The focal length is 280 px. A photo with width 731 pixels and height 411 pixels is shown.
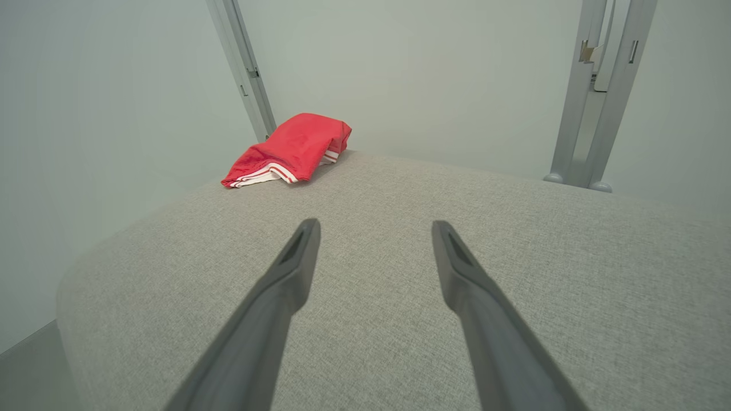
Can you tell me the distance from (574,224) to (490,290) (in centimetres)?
27.4

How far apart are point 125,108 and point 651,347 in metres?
1.037

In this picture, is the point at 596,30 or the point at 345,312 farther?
the point at 596,30

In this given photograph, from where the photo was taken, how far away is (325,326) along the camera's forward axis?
22.8 cm

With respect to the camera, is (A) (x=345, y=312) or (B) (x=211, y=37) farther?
(B) (x=211, y=37)

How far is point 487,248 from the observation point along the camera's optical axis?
266 millimetres

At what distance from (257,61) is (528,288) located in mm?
1099

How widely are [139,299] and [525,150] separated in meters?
0.734

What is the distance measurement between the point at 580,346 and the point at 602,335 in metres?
0.019

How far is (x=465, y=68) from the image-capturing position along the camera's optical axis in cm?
61.9

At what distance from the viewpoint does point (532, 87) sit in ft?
1.842

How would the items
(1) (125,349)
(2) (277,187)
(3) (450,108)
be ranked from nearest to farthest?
(1) (125,349)
(2) (277,187)
(3) (450,108)

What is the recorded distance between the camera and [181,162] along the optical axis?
85.3cm

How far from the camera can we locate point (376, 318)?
0.734ft

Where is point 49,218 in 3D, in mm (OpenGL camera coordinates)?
(-753, -34, -637)

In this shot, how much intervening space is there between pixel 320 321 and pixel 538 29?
621mm

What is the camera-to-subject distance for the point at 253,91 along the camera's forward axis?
1.008 meters

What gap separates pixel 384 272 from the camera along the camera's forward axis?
0.861 ft

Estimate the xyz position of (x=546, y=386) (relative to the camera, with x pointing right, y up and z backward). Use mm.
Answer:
(36, -36, -54)

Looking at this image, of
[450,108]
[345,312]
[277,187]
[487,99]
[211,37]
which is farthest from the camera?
[211,37]

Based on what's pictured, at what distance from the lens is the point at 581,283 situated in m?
0.218

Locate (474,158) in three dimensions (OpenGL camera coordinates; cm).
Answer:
(28.0, 11.6, -71.2)

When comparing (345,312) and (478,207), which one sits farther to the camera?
(478,207)
